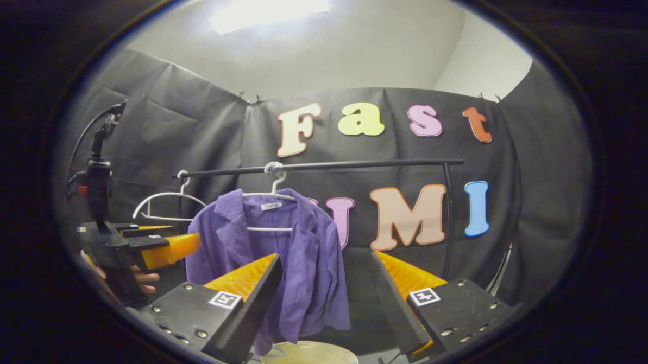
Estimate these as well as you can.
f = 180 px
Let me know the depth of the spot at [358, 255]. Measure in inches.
roughly 27.8 in
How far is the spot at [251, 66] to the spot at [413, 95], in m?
roughly 1.691 m
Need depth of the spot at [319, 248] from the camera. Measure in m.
roughly 0.439 m
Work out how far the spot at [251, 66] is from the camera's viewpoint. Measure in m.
roughly 1.389 m
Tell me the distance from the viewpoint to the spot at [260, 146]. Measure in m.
roughly 0.916 m
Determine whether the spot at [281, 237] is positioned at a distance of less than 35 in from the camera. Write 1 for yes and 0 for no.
1
